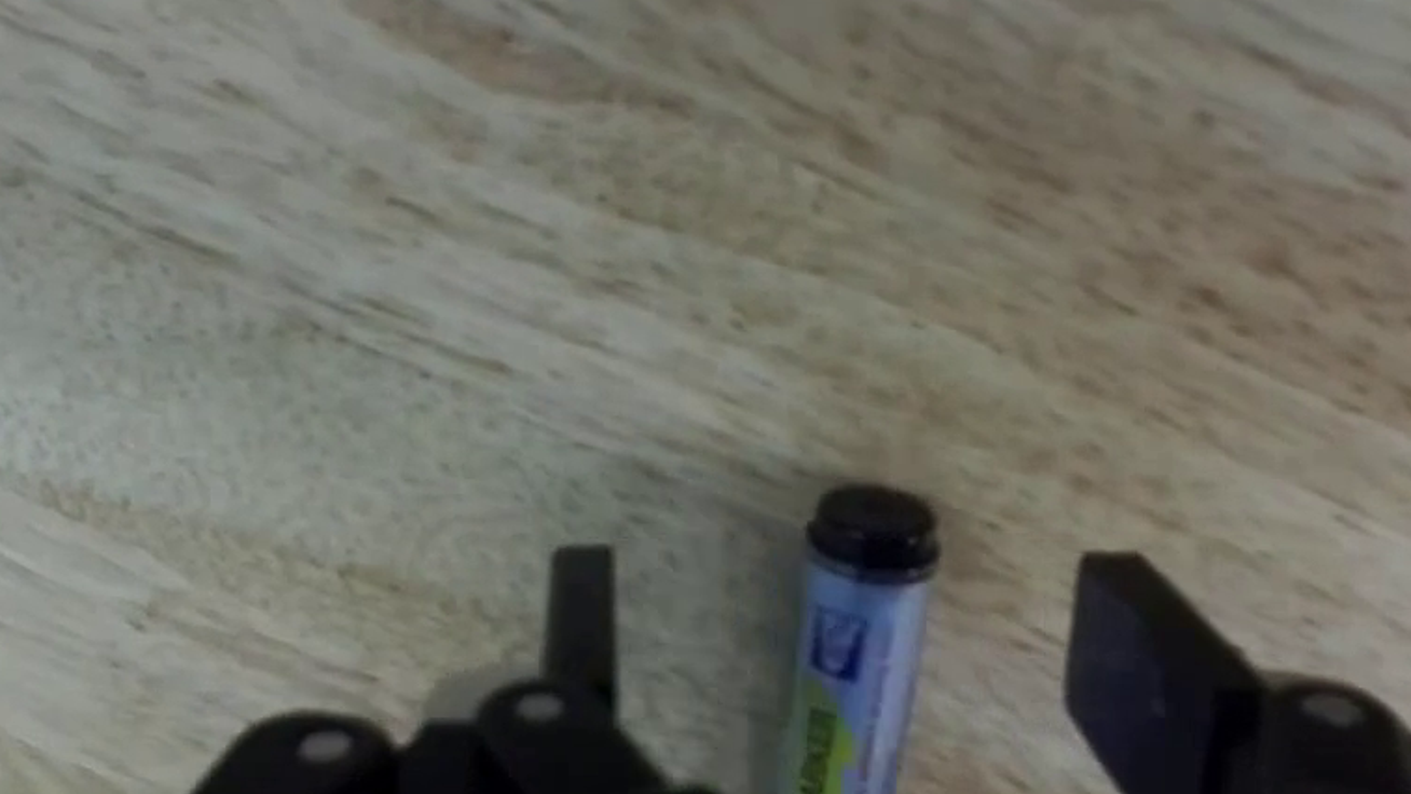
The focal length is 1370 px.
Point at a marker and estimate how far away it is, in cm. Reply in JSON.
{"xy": [875, 522], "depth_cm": 19.1}
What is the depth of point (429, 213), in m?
0.19
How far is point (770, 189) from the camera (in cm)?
18.3
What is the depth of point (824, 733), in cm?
20.2
